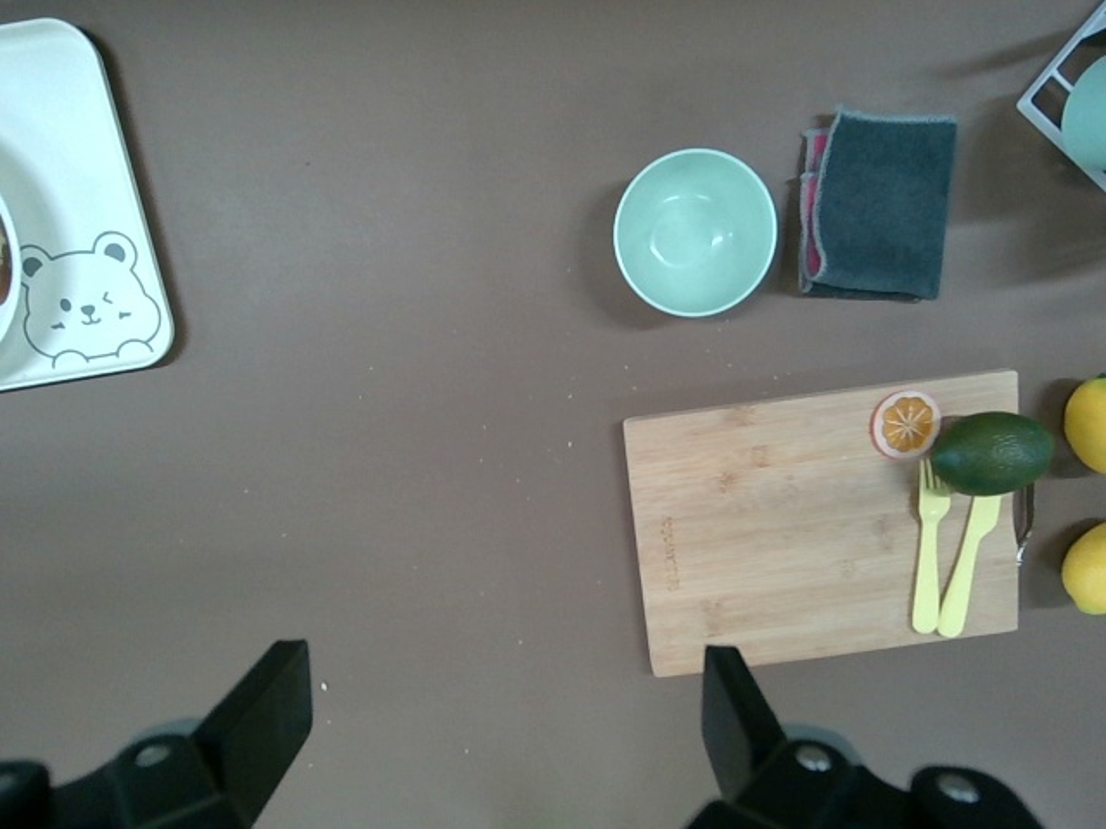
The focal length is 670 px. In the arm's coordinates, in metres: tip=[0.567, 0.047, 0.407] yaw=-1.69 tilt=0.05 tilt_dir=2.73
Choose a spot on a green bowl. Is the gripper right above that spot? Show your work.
Green bowl: at (697, 211)
Spot straight below the gripper: (546, 410)
Offset right in the image ~ 0.119 m
Offset up in the image ~ 0.158 m
Image right, in the arm's axes = (cos(yaw), sin(yaw)) = (cos(-1.69), sin(-1.69)) = (-0.119, -0.993)
Image up, in the arm's axes = (-sin(yaw), cos(yaw)) = (0.993, -0.119)
Move = offset right * image right + offset up * image up = 0.119 * (-0.119, -0.993) + 0.158 * (0.993, -0.119) = (0.143, -0.137) m
Target = tip + move = (0.567, 0.047) + (0.143, -0.137) = (0.710, -0.090) m
Distance to move = sqrt(0.143**2 + (-0.137)**2) = 0.198 m
Lined up (within 0.02 m)? 0.198 >= 0.02, so no
